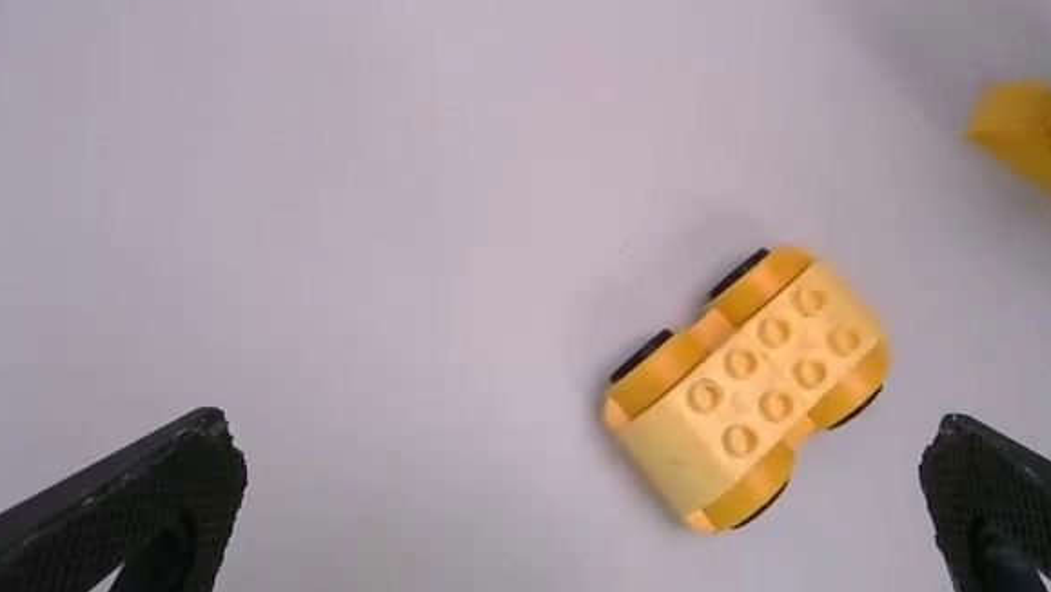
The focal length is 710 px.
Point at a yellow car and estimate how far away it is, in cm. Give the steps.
Position in the image: (752, 380)
Edges: (645, 478), (856, 297)
Span in pixels = sqrt((856 - 645)^2 + (478 - 297)^2) = 278 px
Real span ≈ 8.9 cm
Depth = focal length * real span / span in pixels = 710 * 8.9 / 278 = 22.7 cm
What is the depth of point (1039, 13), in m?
0.342
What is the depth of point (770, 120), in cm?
29.6
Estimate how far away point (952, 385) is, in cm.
26.5
